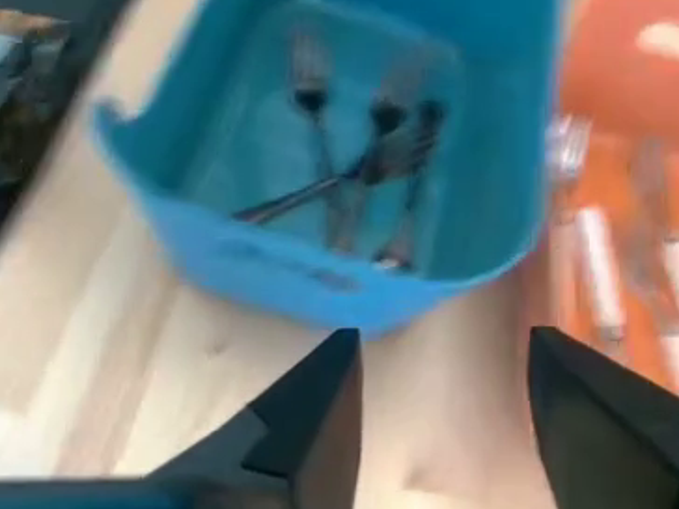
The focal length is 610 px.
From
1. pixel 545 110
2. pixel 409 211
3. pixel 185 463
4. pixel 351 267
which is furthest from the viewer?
pixel 409 211

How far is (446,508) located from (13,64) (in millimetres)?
321

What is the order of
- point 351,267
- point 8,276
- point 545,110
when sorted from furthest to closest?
point 8,276 → point 545,110 → point 351,267

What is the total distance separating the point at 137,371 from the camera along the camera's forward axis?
1.031 ft

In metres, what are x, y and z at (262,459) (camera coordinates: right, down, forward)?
(-0.008, 0.021, 0.062)

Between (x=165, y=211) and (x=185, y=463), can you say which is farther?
(x=165, y=211)

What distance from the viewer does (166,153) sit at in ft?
1.065

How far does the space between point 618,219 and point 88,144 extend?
34.4 cm

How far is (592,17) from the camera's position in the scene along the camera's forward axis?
13.25 inches

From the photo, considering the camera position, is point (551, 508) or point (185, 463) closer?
point (185, 463)

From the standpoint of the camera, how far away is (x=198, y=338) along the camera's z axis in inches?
12.86

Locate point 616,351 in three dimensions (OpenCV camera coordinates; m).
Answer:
(0.170, 0.060, 0.361)

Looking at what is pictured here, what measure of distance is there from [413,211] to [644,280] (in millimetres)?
162

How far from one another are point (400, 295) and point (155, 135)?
0.147 metres

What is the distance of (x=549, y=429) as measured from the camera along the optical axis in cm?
9.1

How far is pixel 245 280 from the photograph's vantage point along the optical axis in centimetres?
29.7

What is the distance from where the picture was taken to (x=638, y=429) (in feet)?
0.215

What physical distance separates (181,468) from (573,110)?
40.7 centimetres

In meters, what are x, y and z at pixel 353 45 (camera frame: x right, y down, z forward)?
(0.010, -0.141, 0.410)

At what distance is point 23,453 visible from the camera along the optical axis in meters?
0.290

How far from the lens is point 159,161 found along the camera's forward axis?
315 mm

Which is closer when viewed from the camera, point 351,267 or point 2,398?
point 351,267

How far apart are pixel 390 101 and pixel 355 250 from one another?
0.378 feet
